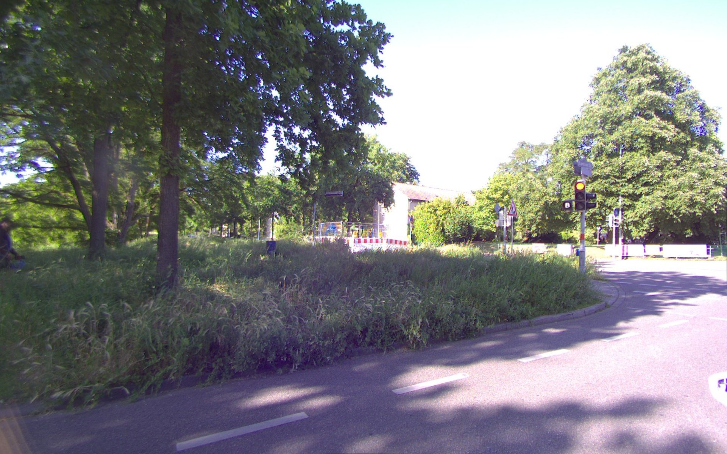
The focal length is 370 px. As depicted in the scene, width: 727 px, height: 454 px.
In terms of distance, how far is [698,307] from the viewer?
26.4 feet

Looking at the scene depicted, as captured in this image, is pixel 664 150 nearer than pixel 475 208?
Yes

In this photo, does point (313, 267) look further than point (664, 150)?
No

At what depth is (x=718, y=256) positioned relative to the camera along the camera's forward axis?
26.0 m

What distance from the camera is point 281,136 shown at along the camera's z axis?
7.47 metres

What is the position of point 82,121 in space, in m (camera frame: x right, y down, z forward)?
(-5.59, -2.04, 7.34)

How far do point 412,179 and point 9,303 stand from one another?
77.0 m

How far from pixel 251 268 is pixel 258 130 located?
11.6 ft

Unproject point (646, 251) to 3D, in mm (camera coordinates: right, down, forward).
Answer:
(21567, 1611, 28684)

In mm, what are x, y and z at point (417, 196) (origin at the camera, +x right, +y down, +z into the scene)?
(8083, -4992, 58914)

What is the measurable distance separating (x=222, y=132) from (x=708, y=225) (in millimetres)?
35756

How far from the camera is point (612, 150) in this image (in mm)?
29339

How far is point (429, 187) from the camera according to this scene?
215 feet

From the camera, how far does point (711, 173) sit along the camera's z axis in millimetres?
23894

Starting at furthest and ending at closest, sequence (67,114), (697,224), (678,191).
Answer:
(697,224), (678,191), (67,114)

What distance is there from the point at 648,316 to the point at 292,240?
42.4 feet

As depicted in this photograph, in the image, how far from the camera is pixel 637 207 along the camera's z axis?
87.5 ft

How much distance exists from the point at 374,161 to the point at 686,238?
27.5m

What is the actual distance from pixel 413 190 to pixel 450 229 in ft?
53.7

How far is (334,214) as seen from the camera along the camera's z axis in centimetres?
3285

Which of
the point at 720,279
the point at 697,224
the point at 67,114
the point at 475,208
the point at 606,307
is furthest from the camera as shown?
the point at 475,208

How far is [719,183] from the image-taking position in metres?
25.8

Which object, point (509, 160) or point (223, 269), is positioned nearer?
point (223, 269)
